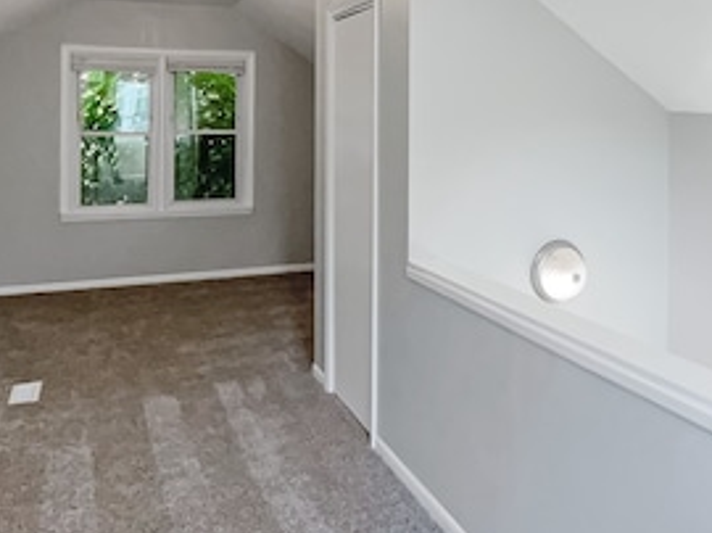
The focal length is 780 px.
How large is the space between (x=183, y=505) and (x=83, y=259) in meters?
3.65

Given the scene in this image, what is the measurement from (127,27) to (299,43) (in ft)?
4.32

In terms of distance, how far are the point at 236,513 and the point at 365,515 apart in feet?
1.47

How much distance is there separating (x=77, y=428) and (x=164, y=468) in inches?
24.1

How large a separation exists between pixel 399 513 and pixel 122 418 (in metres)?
1.49

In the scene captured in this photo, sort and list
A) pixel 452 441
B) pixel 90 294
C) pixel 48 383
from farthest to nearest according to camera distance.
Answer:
pixel 90 294 → pixel 48 383 → pixel 452 441

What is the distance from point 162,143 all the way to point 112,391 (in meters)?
2.70

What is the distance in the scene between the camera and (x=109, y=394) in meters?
4.02

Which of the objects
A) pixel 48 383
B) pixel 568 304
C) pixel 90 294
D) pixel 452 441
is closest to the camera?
pixel 452 441

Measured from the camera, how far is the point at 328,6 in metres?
3.63

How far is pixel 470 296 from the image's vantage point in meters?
2.39

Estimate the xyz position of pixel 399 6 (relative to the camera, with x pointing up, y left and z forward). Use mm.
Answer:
(983, -167, 2798)

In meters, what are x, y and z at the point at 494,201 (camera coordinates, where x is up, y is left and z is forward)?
(0.26, -0.54, 2.96)

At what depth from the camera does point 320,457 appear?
10.8 feet

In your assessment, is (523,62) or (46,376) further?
(46,376)

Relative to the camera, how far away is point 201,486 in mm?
3075

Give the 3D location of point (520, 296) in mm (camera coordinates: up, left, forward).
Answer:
(-77, -489, 2284)

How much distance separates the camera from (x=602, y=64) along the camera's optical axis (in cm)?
303

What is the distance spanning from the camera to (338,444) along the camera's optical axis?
11.1ft

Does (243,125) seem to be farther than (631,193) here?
Yes

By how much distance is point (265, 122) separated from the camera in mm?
6378

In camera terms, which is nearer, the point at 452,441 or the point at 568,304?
the point at 452,441

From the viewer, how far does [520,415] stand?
219cm
